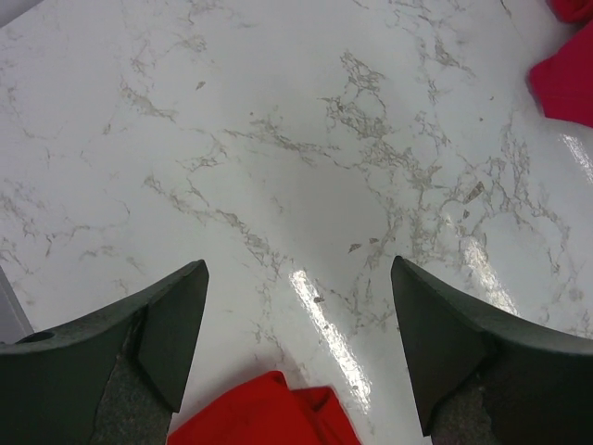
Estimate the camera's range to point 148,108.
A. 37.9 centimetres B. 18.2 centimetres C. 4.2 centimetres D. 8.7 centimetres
A
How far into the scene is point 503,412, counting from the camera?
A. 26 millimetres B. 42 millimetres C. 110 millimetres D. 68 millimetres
D
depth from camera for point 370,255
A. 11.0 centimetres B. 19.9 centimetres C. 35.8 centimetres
C
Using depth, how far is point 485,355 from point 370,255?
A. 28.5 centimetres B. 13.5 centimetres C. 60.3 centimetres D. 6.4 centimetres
A
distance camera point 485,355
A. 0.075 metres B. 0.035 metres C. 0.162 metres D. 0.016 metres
A
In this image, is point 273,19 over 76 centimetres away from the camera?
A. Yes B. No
B
